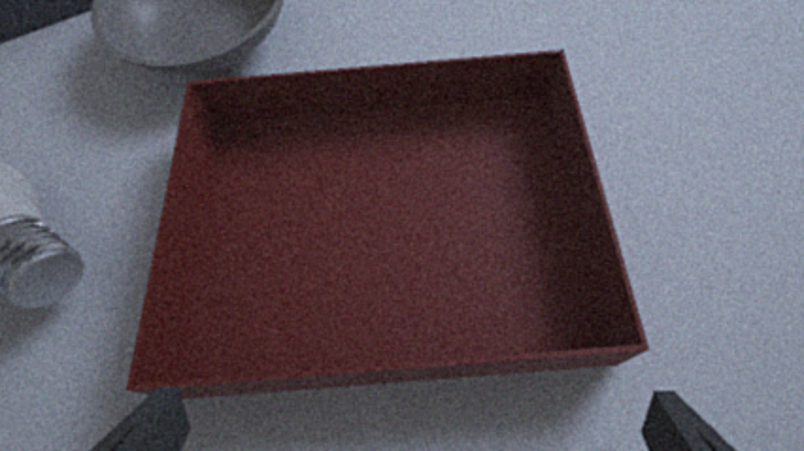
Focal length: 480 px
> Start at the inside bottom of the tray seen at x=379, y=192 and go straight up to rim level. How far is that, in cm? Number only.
2.8
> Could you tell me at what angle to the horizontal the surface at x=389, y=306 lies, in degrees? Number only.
0
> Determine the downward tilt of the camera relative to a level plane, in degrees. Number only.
64
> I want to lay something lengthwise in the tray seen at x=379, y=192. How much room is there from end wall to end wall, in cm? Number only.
15.9
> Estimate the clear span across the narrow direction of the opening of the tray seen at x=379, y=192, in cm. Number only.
12.2
